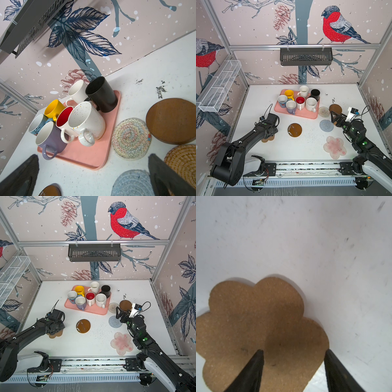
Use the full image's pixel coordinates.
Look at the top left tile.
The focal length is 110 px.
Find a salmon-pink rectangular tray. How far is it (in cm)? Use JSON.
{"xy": [81, 157], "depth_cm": 34.1}
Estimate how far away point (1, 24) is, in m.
0.54
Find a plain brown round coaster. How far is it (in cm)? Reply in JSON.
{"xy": [175, 120], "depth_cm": 24.7}
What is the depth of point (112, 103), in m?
0.38
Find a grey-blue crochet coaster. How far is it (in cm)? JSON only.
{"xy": [130, 185], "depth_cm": 22.8}
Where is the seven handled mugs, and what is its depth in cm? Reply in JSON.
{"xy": [86, 122], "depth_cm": 29.1}
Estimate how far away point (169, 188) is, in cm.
6.9
